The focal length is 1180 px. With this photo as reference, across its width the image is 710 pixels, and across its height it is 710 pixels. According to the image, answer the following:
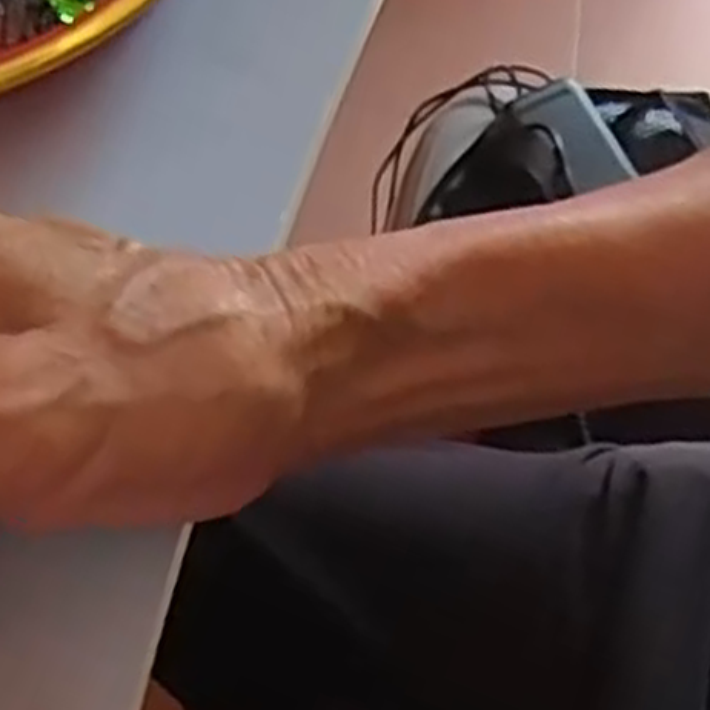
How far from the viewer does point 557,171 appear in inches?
25.57

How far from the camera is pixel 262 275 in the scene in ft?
0.731

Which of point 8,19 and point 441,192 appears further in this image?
point 441,192

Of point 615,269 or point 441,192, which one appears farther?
point 441,192

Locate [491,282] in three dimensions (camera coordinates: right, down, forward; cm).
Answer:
(2.7, -1.5, 23.8)

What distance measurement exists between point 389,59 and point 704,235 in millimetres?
1215

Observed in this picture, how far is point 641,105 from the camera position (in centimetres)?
78.9

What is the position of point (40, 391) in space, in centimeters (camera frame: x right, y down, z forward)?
(-5.1, 0.6, 18.9)

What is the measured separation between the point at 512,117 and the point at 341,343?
528 mm

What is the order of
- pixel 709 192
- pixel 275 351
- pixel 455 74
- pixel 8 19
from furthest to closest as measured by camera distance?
pixel 455 74 → pixel 8 19 → pixel 709 192 → pixel 275 351

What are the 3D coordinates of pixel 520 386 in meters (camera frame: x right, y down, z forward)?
(0.036, 0.007, 0.255)

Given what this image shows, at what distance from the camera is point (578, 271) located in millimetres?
246

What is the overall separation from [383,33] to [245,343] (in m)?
1.258

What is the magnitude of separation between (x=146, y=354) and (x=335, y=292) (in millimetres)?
42

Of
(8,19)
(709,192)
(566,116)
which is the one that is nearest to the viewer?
(709,192)

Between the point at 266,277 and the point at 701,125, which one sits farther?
the point at 701,125

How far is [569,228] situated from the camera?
0.248 m

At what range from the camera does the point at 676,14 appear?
5.109ft

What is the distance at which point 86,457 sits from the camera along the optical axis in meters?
0.194

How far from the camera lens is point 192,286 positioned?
209mm

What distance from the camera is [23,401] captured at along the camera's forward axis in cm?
18.7

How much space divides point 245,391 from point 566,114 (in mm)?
567

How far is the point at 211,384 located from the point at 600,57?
1.444 metres
